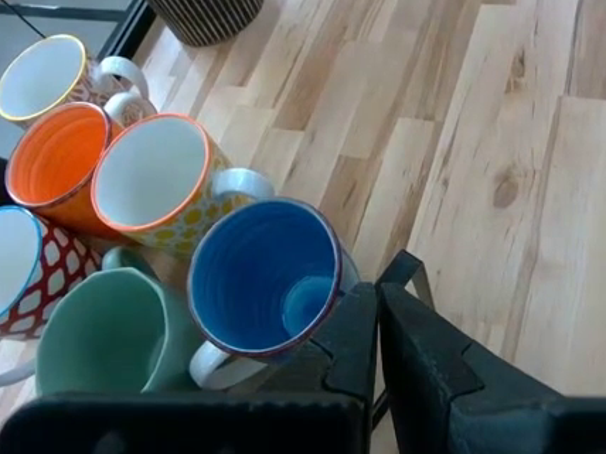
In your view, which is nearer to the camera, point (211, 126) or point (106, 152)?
point (106, 152)

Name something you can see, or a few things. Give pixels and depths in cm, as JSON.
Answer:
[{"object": "blue mug", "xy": [262, 277], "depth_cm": 30.3}]

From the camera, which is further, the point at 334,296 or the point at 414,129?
the point at 414,129

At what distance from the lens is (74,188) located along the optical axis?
0.314 metres

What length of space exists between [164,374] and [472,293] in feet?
0.732

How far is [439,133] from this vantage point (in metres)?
0.403

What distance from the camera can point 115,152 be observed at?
1.028 feet

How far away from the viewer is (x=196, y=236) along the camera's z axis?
297 mm

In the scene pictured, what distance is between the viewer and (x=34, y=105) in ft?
1.201

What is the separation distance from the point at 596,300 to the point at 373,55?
30.8 centimetres

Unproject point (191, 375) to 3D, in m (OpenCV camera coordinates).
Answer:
(-0.061, 0.083, 0.261)

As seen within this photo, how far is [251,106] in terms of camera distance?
1.623 feet

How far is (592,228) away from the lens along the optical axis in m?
0.327

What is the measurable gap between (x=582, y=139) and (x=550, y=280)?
0.125 metres

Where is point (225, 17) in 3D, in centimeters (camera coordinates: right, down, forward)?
(-8.7, -24.0, 53.0)

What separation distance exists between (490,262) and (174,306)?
0.232 m

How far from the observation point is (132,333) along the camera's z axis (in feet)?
1.067

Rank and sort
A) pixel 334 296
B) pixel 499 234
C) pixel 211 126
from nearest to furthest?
pixel 334 296, pixel 499 234, pixel 211 126
